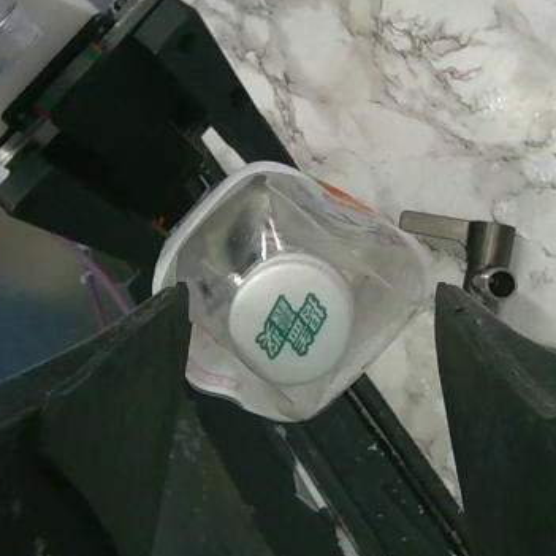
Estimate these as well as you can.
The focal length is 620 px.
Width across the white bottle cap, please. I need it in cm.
3.0 centimetres.
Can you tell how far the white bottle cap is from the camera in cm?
14.3 centimetres.
